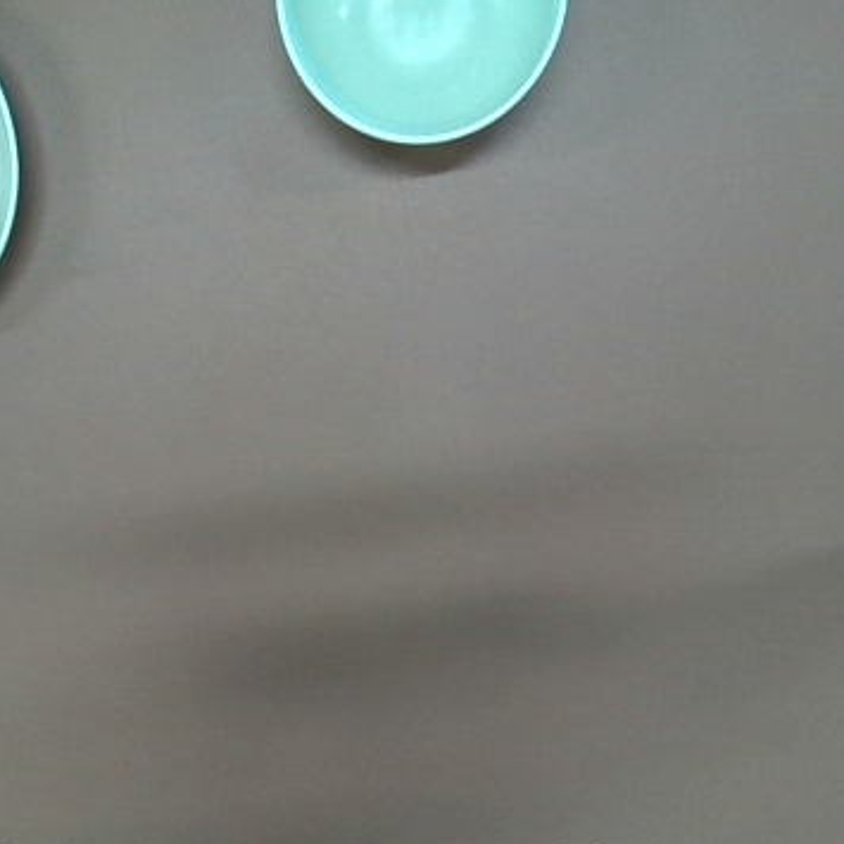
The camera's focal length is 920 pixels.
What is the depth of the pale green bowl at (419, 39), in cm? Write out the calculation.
True size ≈ 12.9 cm
Opposite edges: (284, 43), (555, 43)
Apparent size = 555 - 284 = 271 px
Depth = focal length × true size / apparent size = 920 × 12.9 / 271 = 43.8 cm
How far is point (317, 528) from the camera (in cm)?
53.7
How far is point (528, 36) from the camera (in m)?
0.45
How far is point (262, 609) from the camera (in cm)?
55.0
